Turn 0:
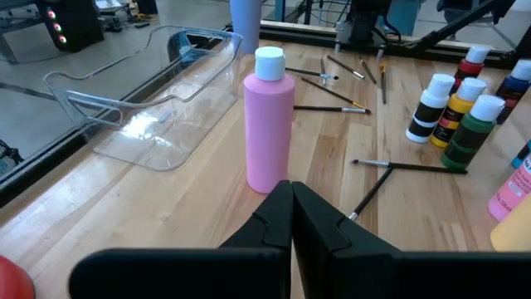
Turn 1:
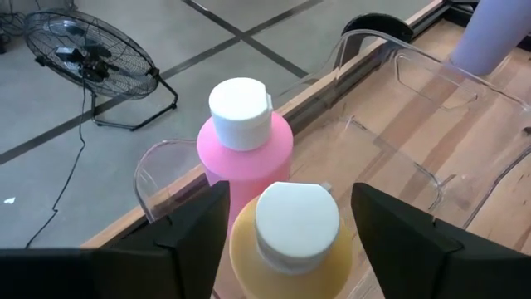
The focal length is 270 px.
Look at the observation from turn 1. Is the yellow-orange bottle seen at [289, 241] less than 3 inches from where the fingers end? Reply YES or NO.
YES.
